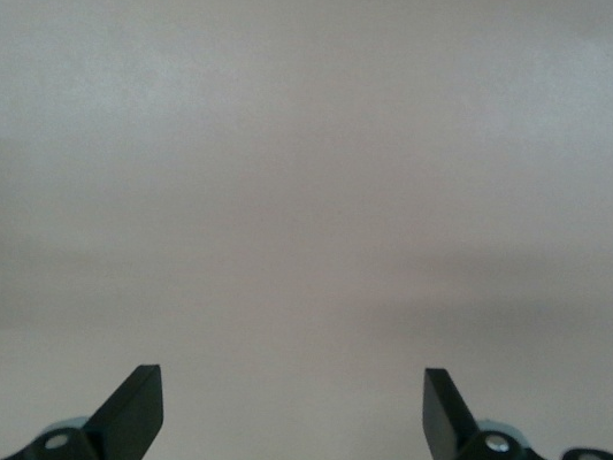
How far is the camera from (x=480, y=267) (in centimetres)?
57.9

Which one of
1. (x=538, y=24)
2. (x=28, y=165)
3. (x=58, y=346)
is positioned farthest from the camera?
(x=58, y=346)

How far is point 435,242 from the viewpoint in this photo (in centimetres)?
57.4

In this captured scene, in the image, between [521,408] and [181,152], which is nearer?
[181,152]

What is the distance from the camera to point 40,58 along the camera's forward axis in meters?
0.544

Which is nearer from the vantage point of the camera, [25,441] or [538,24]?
[538,24]

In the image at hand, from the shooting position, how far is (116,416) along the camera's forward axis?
12.0 centimetres

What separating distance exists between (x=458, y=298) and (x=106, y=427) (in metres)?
0.536

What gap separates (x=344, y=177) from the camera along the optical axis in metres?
0.561

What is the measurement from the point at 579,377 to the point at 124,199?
2.160 ft

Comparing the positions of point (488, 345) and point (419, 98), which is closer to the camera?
point (419, 98)

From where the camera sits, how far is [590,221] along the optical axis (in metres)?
0.563

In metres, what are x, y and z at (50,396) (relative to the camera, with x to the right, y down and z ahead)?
(-0.350, 0.227, 0.628)

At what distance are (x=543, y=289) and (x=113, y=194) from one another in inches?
22.67

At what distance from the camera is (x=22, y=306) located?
604 mm

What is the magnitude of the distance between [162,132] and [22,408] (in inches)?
16.91

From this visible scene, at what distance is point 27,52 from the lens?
21.38 inches

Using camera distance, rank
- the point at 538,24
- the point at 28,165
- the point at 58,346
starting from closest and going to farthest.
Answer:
the point at 538,24 → the point at 28,165 → the point at 58,346

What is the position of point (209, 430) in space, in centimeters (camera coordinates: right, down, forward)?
(-13.4, 28.0, 63.3)

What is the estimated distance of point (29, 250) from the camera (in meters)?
0.590

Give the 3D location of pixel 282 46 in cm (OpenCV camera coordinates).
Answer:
(-2.9, -22.3, 53.4)

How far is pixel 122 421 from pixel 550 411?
662 mm

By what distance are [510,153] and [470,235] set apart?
0.115 m
